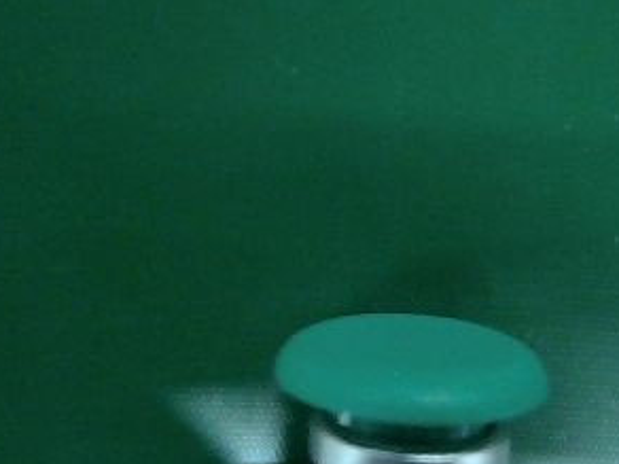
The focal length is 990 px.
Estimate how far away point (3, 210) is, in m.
0.15
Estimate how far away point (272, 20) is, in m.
0.15
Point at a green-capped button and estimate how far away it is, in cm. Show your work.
Position in the image: (391, 369)
Endpoints: (276, 369), (543, 369)
Span in the image = 543 - 276 = 267 px
True span ≈ 3.9 cm
Depth = focal length * true span / span in the image = 990 * 3.9 / 267 = 14.5 cm
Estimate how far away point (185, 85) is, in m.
0.15
